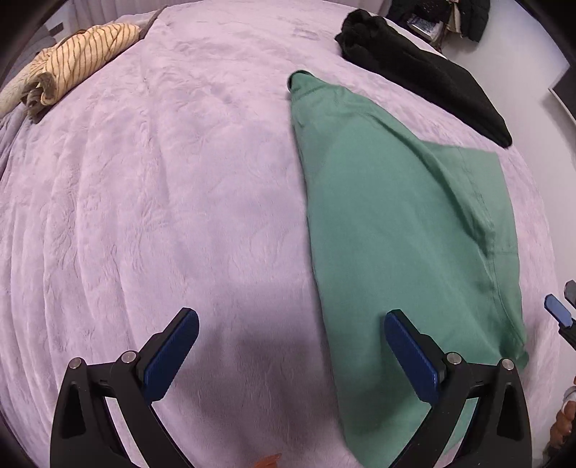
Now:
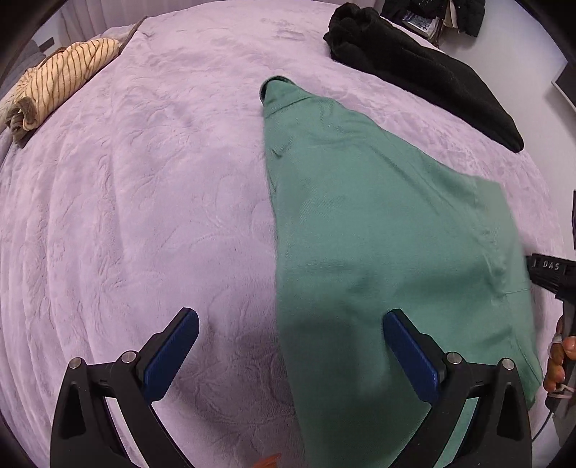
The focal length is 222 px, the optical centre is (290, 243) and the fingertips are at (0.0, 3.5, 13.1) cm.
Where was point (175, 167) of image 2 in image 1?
[220, 132]
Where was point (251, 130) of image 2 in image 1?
[282, 110]
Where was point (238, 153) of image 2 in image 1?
[273, 126]
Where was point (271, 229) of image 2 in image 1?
[302, 181]
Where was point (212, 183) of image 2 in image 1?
[253, 146]
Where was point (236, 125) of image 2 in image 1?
[270, 105]
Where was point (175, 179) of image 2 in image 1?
[220, 141]
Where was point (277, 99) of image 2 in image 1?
[301, 87]
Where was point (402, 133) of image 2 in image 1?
[401, 121]
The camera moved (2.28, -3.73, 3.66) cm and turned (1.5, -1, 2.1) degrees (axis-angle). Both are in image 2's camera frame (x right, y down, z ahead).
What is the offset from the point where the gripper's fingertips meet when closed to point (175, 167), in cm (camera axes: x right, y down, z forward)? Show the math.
Same point in image 1: (220, 132)
Lens distortion: too large to triangulate
Depth: about 14.7 cm
Right of the camera: about -8.9 cm
Down from the camera: about -5.9 cm
From the fingertips = (right, down, depth) - fingertips = (-8.9, -5.9, 14.7) - (0.0, 3.5, 13.1) = (-8.9, -9.4, 1.6) cm
Between the fingers? no
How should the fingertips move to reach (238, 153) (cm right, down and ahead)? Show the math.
Same point in image 1: (273, 126)
Lens distortion: noticeable, but triangulation still works here
Corrected for the turn = (273, 126) rotated by (-1.5, 1, -2.1) degrees = (273, 134)
Disparity in x = 273 - 238 = 35 px
Pixels from centre = 273 - 290 = -17 px
Depth = (focal length * move right - pixels from centre * move ahead) / disparity = (222 * 2.28 - (-17) * 3.66) / 35 = (506.16 - (-62.22)) / 35 = 568.38 / 35 = 16.2 cm
Right of the camera: about -4.2 cm
Down from the camera: about -7.2 cm
From the fingertips = (right, down, depth) - fingertips = (-4.2, -7.2, 16.2) - (0.0, 3.5, 13.1) = (-4.2, -10.7, 3.1) cm
Between the fingers? no
